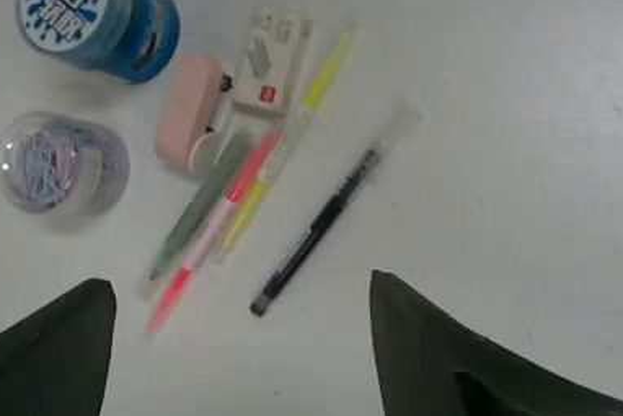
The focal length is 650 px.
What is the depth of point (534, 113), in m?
0.314
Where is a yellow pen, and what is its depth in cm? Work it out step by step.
Location: (302, 116)
Endpoints: (218, 258), (356, 25)
Span in pixels = √((356 - 218)² + (258 - 25)²) = 271 px
Real span ≈ 15.0 cm
Depth = focal length · real span / span in pixels = 650 · 15.0 / 271 = 36.0 cm
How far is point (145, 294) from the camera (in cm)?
39.3
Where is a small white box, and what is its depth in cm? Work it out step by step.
Location: (278, 43)
Endpoints: (258, 115), (286, 11)
Span in pixels = √((286 - 258)² + (115 - 11)²) = 108 px
Real span ≈ 5.8 cm
Depth = focal length · real span / span in pixels = 650 · 5.8 / 108 = 34.9 cm
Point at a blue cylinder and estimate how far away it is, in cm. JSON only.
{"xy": [92, 13], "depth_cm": 33.0}
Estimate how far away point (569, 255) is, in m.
0.306
